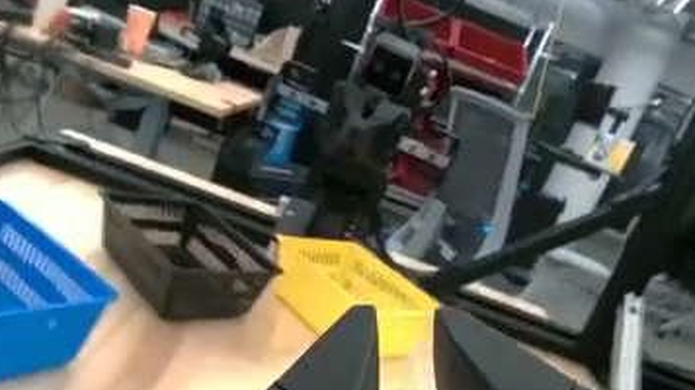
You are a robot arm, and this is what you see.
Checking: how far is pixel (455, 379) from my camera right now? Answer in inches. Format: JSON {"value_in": 3.4}
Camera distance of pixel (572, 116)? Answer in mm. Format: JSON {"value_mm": 3971}
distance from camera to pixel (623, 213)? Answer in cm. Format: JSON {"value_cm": 74.5}
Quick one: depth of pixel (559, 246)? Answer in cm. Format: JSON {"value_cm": 76.2}
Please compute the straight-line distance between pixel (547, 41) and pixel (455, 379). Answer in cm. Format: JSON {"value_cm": 467.5}
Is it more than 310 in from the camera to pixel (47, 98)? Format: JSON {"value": false}
